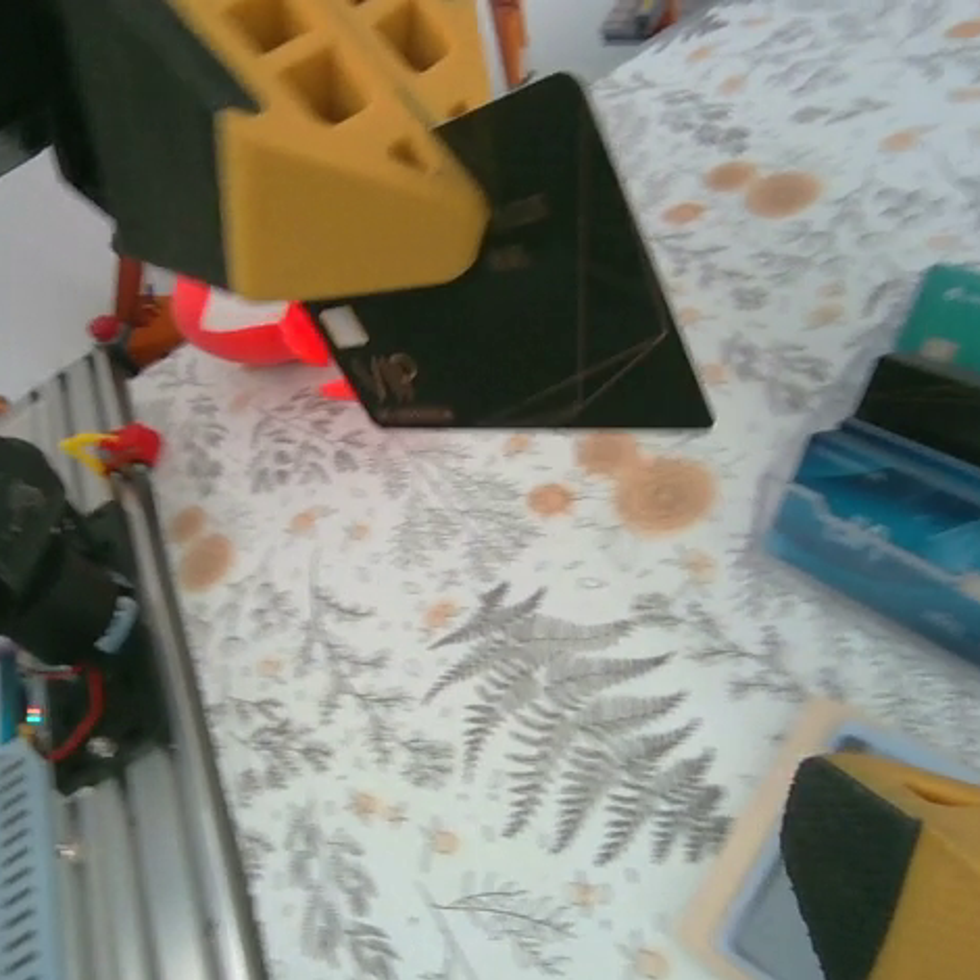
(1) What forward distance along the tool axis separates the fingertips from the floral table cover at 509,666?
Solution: Around 23.3 cm forward.
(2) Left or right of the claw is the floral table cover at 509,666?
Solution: Right.
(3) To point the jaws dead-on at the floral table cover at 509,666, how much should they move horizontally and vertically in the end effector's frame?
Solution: Move 5.8 cm right and 16.1 cm down.
